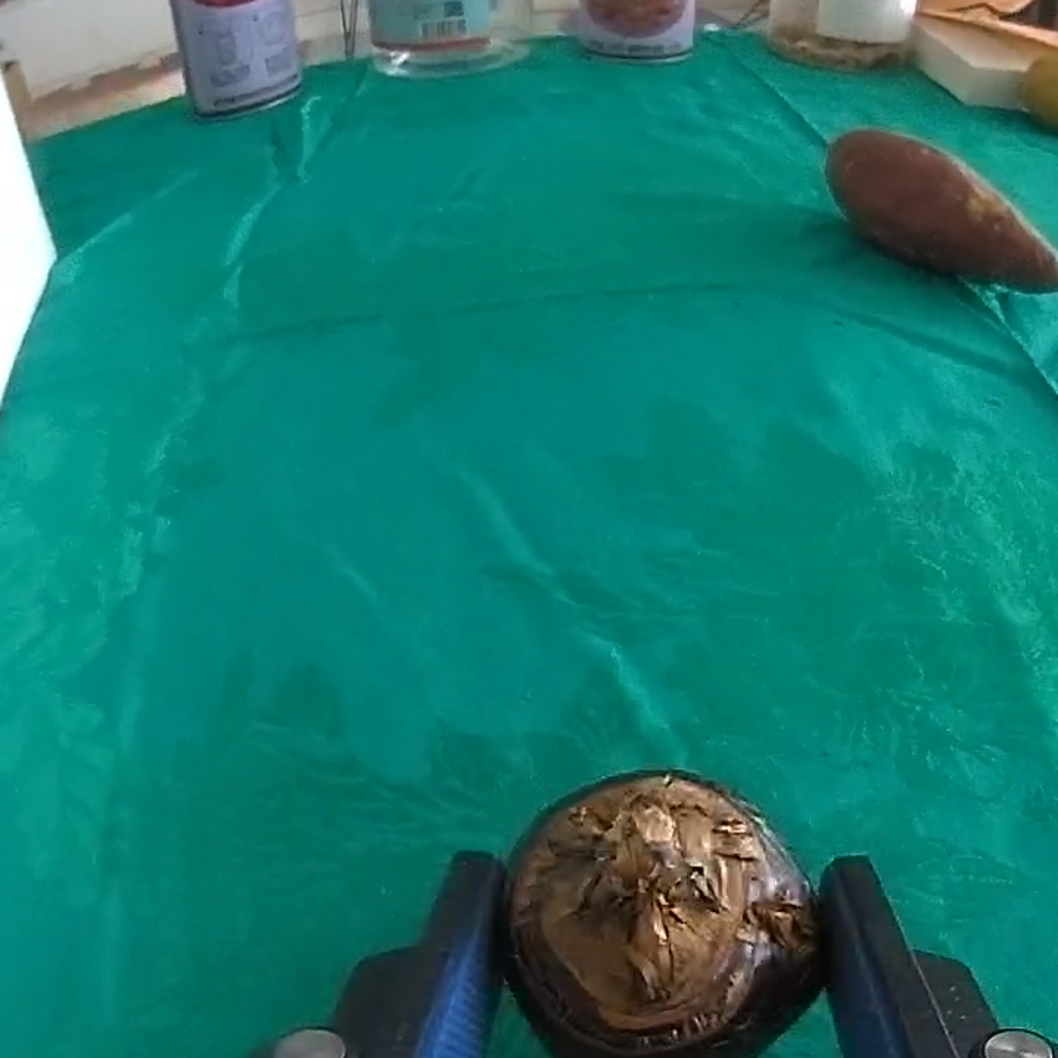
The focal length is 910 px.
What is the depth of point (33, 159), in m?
0.36
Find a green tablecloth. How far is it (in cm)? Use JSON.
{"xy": [522, 497], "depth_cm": 20.0}
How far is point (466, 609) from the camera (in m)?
0.18
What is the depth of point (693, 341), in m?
0.24
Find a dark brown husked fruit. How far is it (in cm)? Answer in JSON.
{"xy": [663, 949], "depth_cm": 9.7}
